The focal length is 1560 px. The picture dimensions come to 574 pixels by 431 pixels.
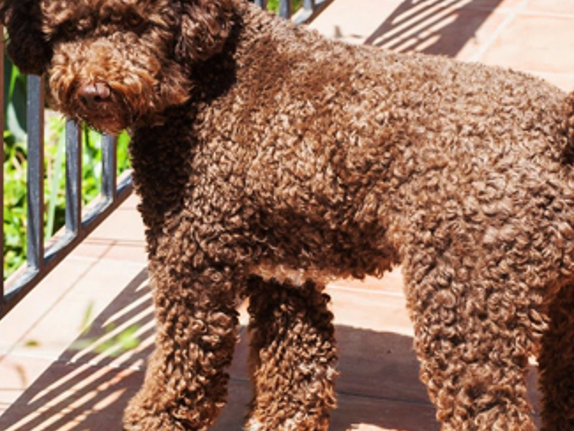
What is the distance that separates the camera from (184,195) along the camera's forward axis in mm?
3038

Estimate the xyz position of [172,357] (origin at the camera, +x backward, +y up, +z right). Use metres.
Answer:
(-3.22, -0.29, -0.24)

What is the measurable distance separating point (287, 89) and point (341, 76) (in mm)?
107

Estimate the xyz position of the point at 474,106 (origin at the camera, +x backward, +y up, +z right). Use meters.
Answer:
(-2.73, 0.19, 0.33)

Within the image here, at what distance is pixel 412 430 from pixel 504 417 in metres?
0.38

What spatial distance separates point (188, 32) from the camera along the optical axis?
108 inches

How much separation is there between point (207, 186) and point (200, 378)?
0.45 meters

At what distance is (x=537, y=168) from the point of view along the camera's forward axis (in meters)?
2.69

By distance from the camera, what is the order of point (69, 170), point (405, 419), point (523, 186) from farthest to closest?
point (69, 170), point (405, 419), point (523, 186)

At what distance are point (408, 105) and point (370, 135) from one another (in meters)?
0.09

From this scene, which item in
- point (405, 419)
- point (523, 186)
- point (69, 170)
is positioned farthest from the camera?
point (69, 170)

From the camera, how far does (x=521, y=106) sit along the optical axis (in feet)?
8.95

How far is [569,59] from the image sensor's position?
121 inches

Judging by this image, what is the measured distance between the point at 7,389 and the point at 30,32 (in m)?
0.99

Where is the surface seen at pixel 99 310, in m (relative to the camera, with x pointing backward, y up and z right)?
(-3.72, -0.23, -0.45)

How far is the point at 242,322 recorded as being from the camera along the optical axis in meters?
3.66

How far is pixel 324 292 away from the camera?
3.35 meters

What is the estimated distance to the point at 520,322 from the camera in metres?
2.76

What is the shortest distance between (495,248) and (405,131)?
0.26 metres

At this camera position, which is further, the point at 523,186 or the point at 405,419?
the point at 405,419

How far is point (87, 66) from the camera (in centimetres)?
264

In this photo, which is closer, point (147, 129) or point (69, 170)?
point (147, 129)
